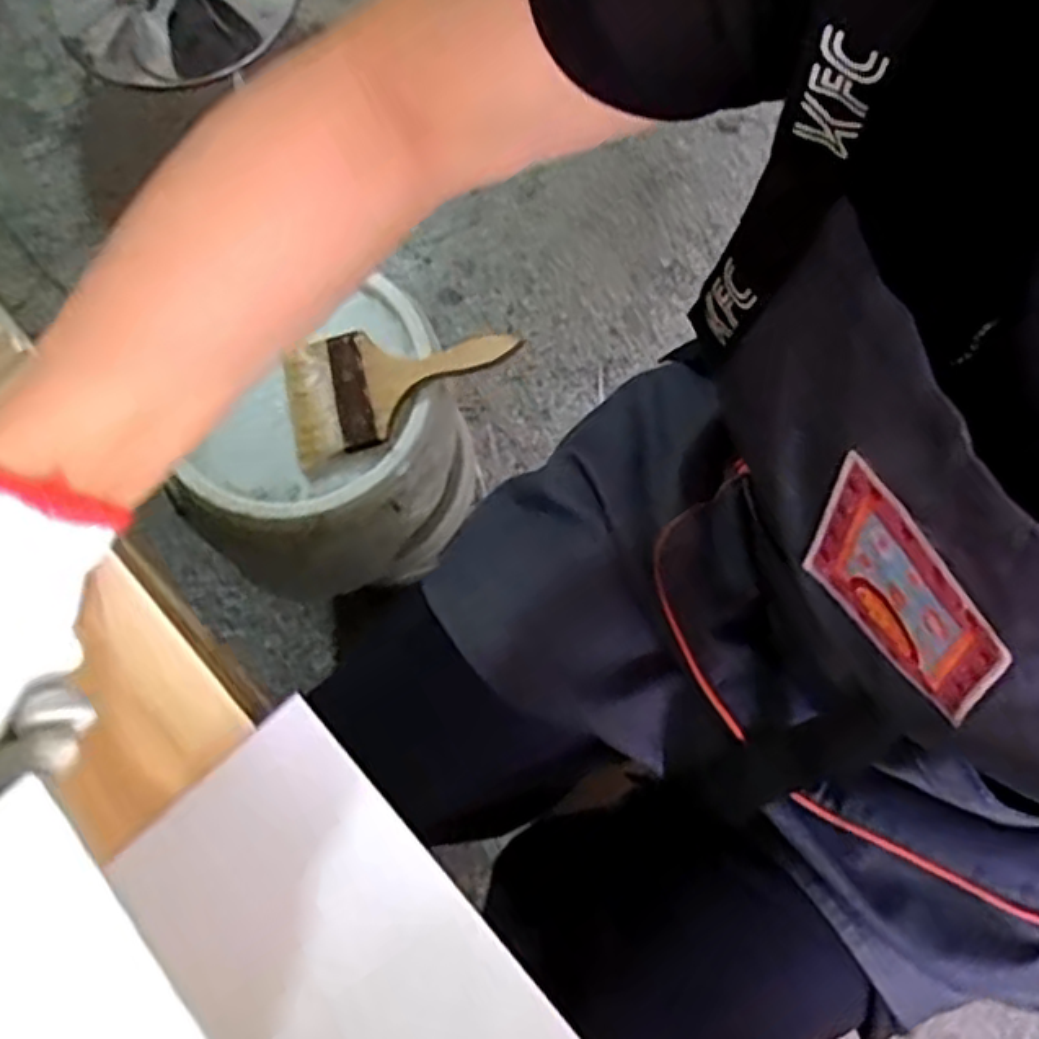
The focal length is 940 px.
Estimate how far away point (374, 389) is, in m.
0.776
